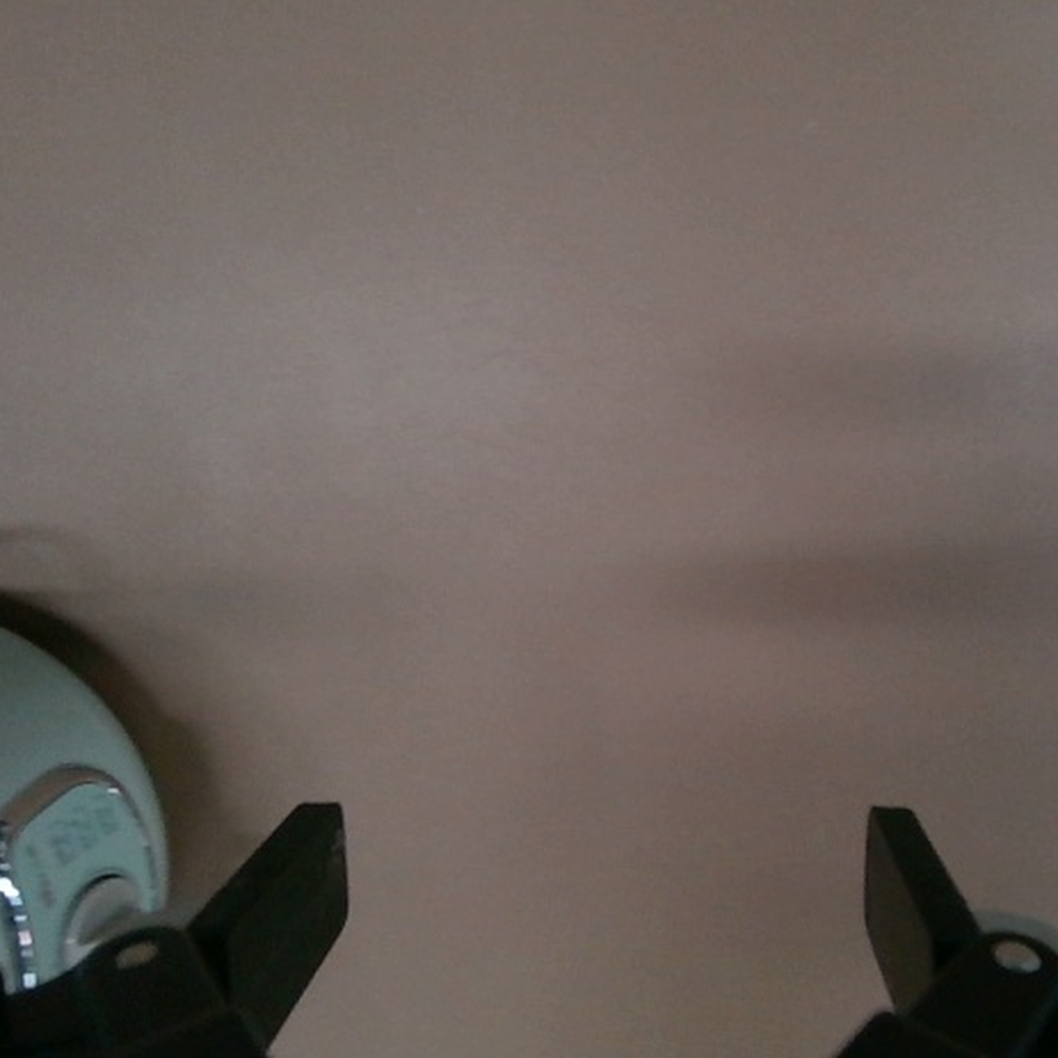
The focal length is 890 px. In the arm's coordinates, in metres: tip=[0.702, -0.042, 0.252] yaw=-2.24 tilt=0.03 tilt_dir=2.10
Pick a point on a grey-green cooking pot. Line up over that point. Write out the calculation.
Grey-green cooking pot: at (26, 810)
Spot straight below the gripper: (644, 590)
Error right in the picture ≈ -0.239 m
Error up in the picture ≈ -0.067 m
Picture right, in the arm's axes = (cos(yaw), sin(yaw)) = (cos(-2.24), sin(-2.24)) = (-0.620, -0.784)
Picture up, in the arm's axes = (-sin(yaw), cos(yaw)) = (0.784, -0.620)
Move = error right × picture right + error up × picture up = -0.239 × (-0.620, -0.784) + (-0.067) × (0.784, -0.620) = (0.096, 0.229) m
New position = tip + move = (0.702, -0.042) + (0.096, 0.229) = (0.798, 0.187) m
Distance to move = √(0.096² + 0.229²) = 0.248 m
Already lined up (within 0.02 m)? 0.248 ≥ 0.02, so no
